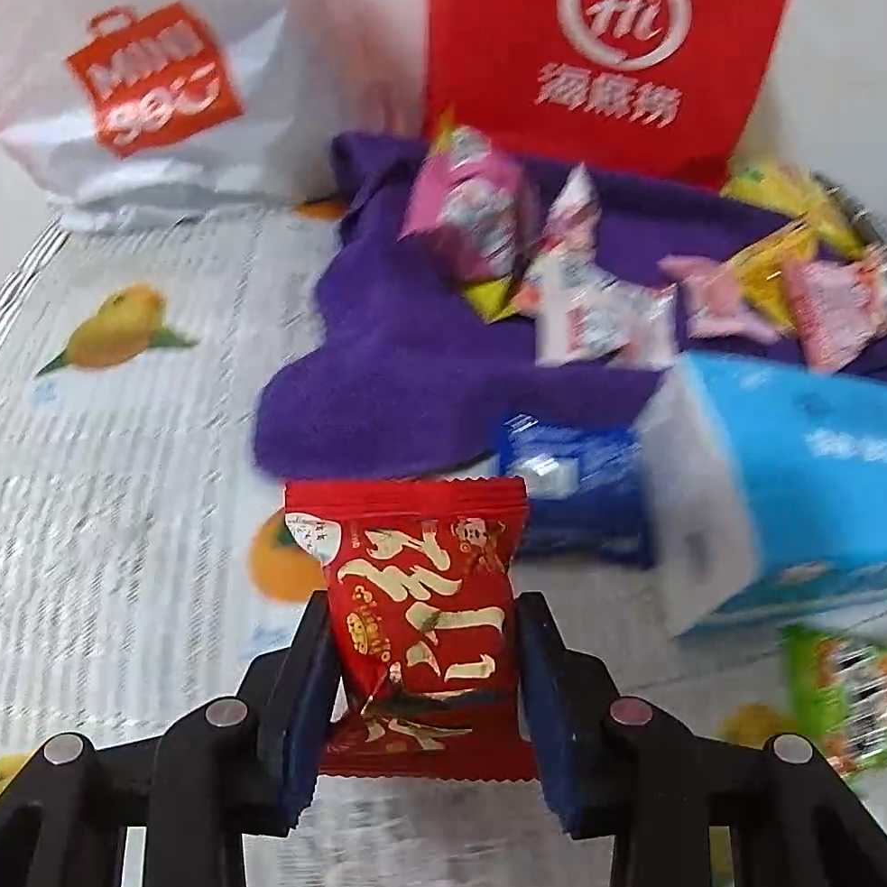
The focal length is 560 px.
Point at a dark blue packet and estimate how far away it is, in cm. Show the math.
Pixel: (583, 476)
Edge pixels: (570, 552), (582, 429)
Apparent size = sqrt((582 - 570)^2 + (552 - 429)^2) = 124 px
Actual size: about 4.4 cm
Depth = focal length * actual size / apparent size = 560 * 4.4 / 124 = 19.9 cm
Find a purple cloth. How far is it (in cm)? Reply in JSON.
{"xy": [408, 387], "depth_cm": 18.6}
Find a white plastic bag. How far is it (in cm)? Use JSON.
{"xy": [147, 61], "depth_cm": 21.5}
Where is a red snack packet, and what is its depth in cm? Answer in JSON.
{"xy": [413, 558], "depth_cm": 10.8}
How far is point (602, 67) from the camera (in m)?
0.272
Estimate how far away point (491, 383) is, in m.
0.187
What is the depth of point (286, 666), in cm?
8.9
